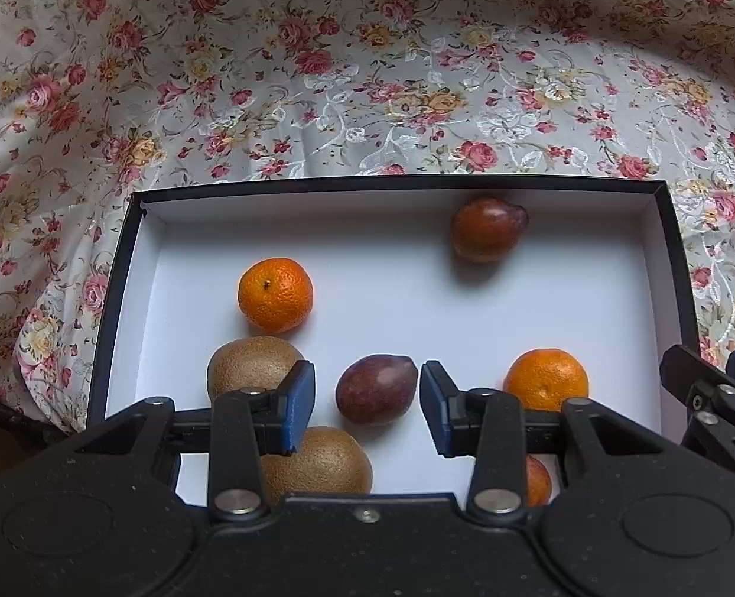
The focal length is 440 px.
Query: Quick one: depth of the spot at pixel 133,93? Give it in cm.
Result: 30.0
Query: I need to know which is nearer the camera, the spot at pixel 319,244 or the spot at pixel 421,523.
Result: spot at pixel 421,523
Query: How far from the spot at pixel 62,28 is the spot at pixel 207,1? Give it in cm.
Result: 12.0
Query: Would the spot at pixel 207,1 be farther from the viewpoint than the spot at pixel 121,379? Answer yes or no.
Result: yes
